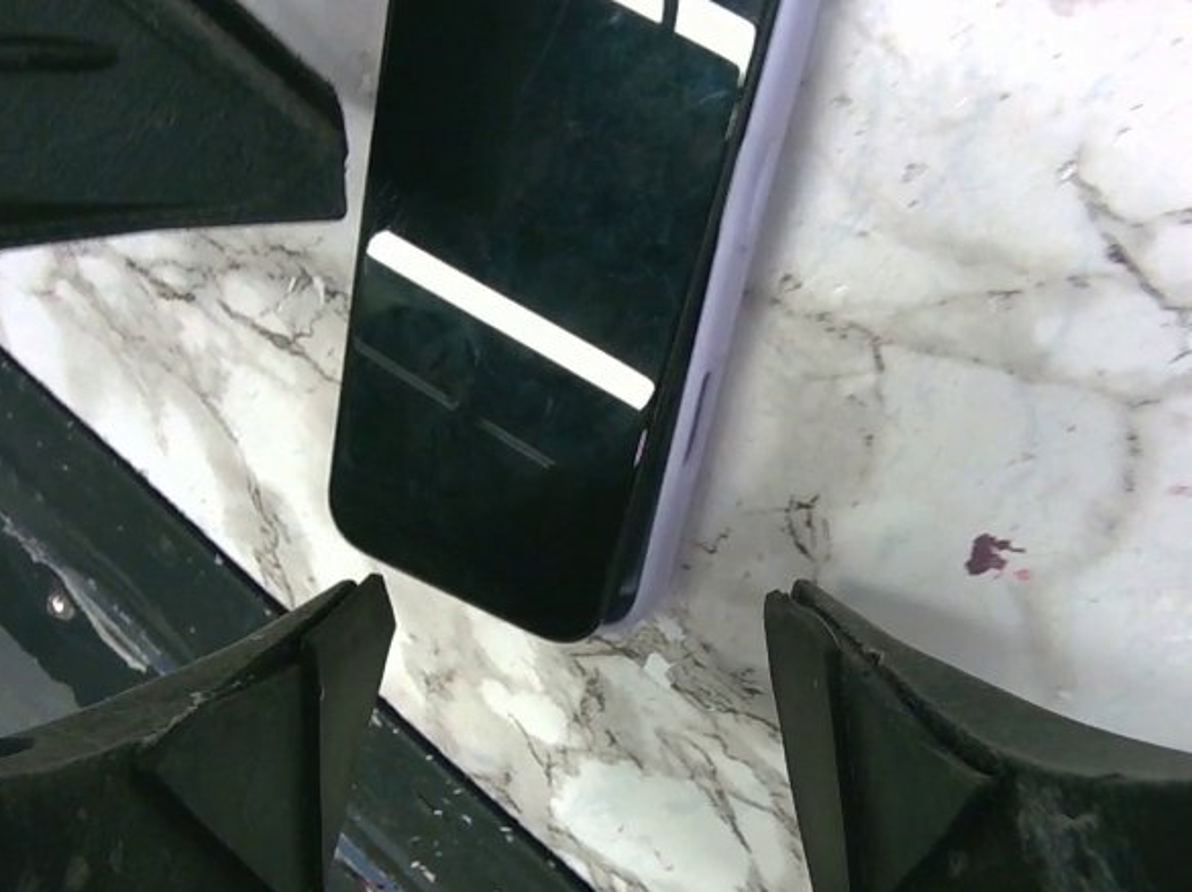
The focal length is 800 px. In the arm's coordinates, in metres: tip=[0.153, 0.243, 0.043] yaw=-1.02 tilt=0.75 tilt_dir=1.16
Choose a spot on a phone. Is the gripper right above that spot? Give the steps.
Phone: pixel (575, 151)
Where the gripper would land: (610, 578)
Error right in the image: about -0.004 m
Error up in the image: about 0.080 m
Image right, in the arm's axes = (cos(yaw), sin(yaw)) = (cos(-1.02), sin(-1.02)) = (0.523, -0.852)
Image up, in the arm's axes = (-sin(yaw), cos(yaw)) = (0.852, 0.523)
Move = error right * image right + error up * image up = -0.004 * (0.523, -0.852) + 0.080 * (0.852, 0.523) = (0.066, 0.045) m
Target = tip + move = (0.153, 0.243) + (0.066, 0.045) = (0.219, 0.288) m
Distance to move = sqrt(0.066^2 + 0.045^2) = 0.080 m
Lined up (within 0.02 m)? 0.080 >= 0.02, so no
